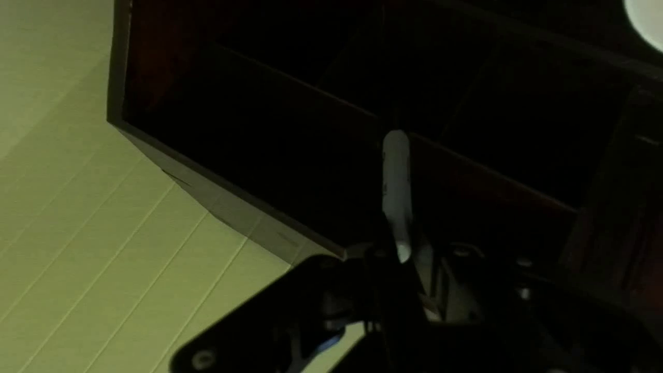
Measured from the camera, the marker at (397, 171) is 0.169 m away.
The spot at (62, 221) lies at roughly 0.627 m from the camera.
From where the picture was taken, the spot at (145, 225) is about 0.611 m away.
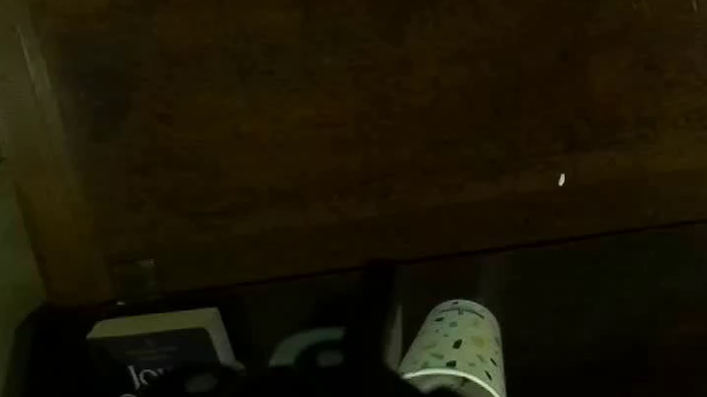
Measured from the camera, the spot at (166, 82) is 0.546 m away.
The spot at (617, 32) lies at roughly 0.449 m from the camera.
From where the picture was taken, the dark thick book at (155, 347) is about 0.594 m away.
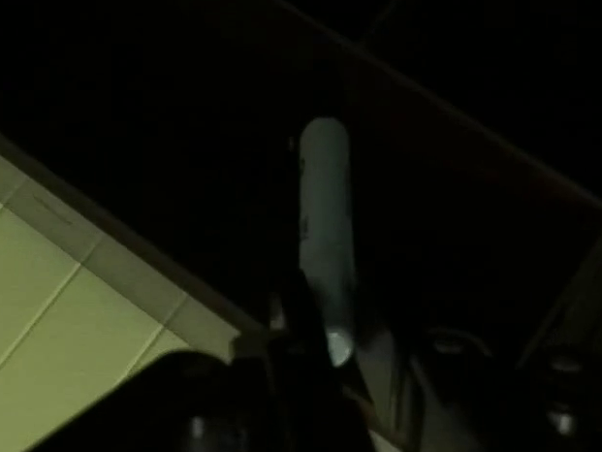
Measured from the camera, the marker at (328, 203) is 0.170 m away.
The spot at (60, 310) lies at roughly 0.526 m from the camera.
From where the picture was taken, the spot at (396, 339) is about 0.131 m away.
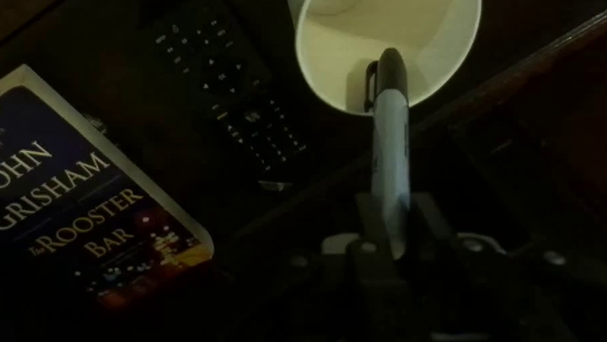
Measured from the camera, the black remote control at (231, 97) is 0.325 m away.
The spot at (18, 135) lies at roughly 0.304 m from the camera.
From where the picture was taken, the spot at (103, 33) is about 0.306 m away.
